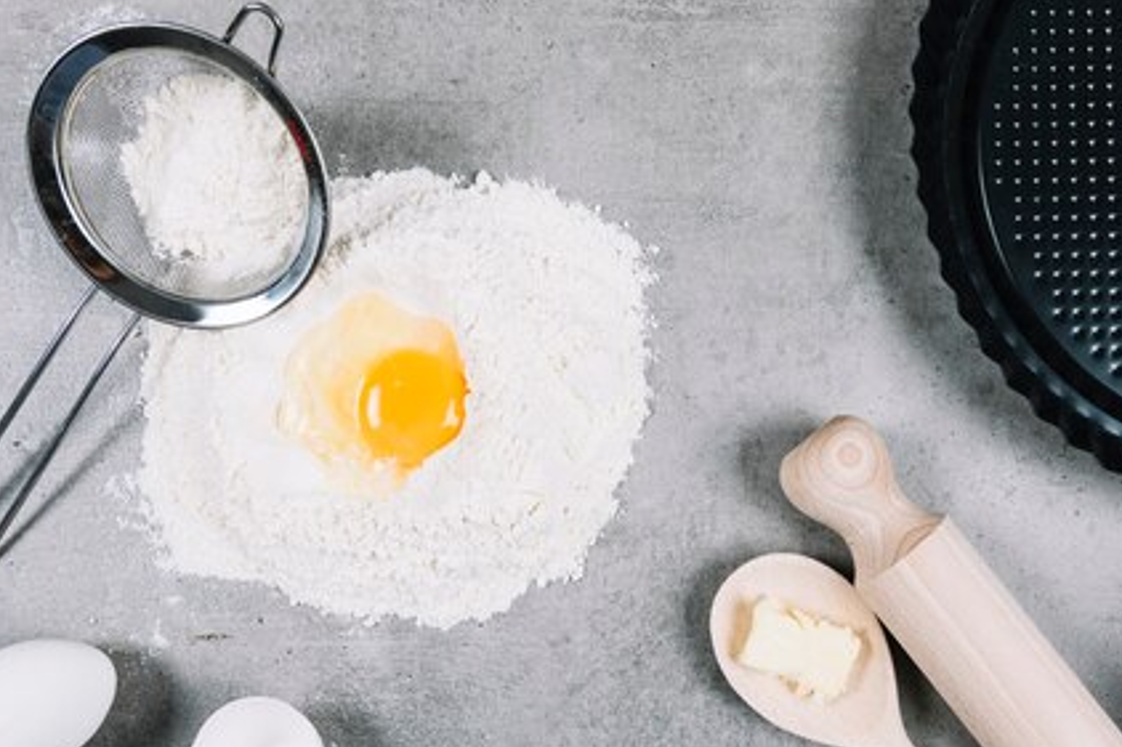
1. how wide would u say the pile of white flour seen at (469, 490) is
Around 16.9 centimeters
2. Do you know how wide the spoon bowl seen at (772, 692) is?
Around 4.6 centimeters
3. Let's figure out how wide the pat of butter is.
Around 2.1 centimeters
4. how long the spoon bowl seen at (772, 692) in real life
Around 6.7 centimeters
